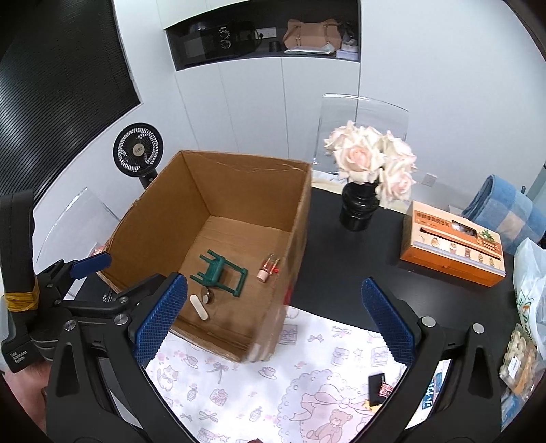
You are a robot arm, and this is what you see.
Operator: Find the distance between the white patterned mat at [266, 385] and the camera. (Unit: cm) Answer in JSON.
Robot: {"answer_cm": 27.9}
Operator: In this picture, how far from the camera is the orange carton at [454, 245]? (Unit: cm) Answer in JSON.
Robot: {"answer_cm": 36.2}
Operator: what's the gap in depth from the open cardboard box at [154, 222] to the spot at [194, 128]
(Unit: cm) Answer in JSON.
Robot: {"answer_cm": 117.4}
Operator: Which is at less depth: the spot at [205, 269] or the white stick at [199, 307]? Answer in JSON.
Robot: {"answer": "white stick at [199, 307]"}
